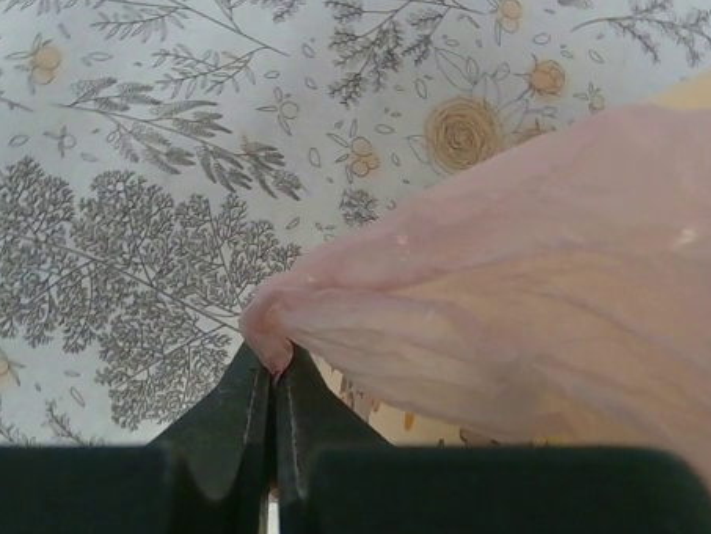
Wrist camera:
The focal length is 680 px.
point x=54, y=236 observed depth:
26.8 cm
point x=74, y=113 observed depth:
27.3 cm
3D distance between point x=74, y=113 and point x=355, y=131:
12.4 cm
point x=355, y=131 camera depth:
31.0 cm
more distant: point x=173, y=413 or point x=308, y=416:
Point x=173, y=413
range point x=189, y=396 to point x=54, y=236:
8.7 cm
